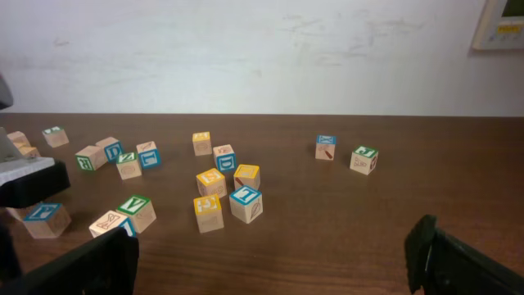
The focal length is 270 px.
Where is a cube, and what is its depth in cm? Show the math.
Pixel: (246, 197)
Edges: (234, 215), (258, 191)
Size in the image = √((258 - 234)² + (215 - 191)²) = 34 px
True size ≈ 4.4 cm
Depth = focal length · true size / size in the image = 270 · 4.4 / 34 = 34.9 cm
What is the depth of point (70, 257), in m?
0.066
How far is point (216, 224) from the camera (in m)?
0.322
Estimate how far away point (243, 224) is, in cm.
33.0
